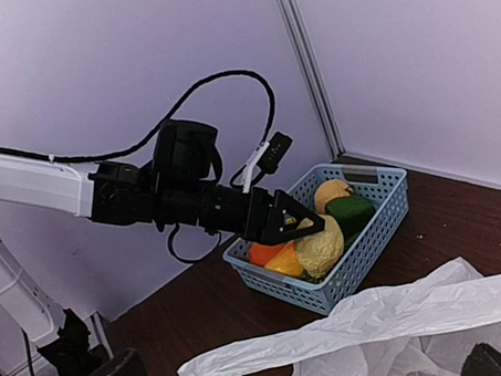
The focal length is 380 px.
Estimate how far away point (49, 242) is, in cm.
60.7
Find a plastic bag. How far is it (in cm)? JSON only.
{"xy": [377, 365], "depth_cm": 31.1}
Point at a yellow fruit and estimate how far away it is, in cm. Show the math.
Position in the image: (319, 251)
Endpoints: (302, 265), (340, 229)
Size in pixels = sqrt((340 - 302)^2 + (265 - 229)^2) = 52 px
True size: about 7.2 cm
Depth = focal length * true size / size in pixels = 380 * 7.2 / 52 = 52.6 cm
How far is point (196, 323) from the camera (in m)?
0.59
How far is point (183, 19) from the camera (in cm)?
69.9
